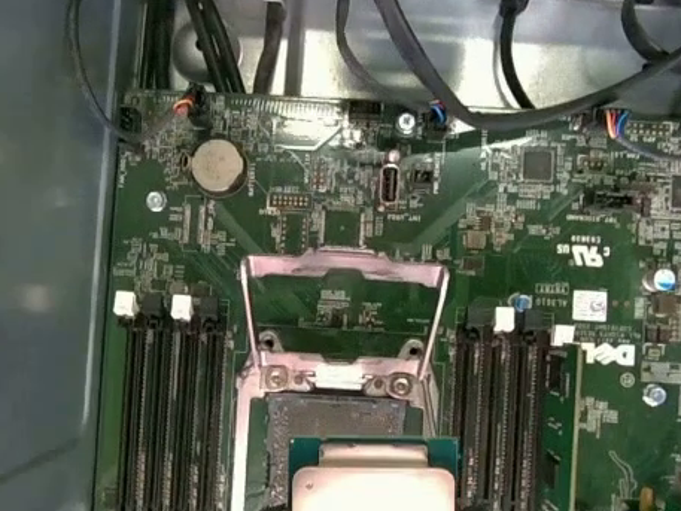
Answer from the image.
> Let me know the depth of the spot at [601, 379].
0.22 m
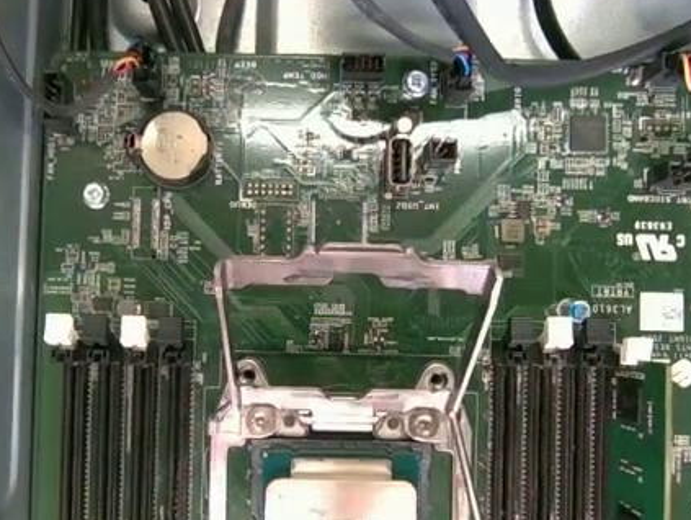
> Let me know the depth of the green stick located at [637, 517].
0.17 m
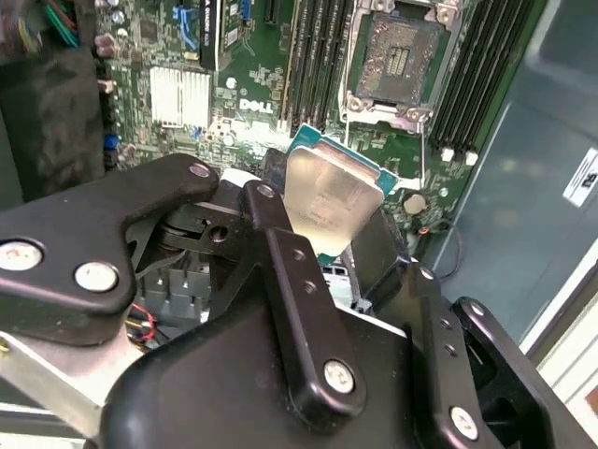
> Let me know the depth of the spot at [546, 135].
0.24 m
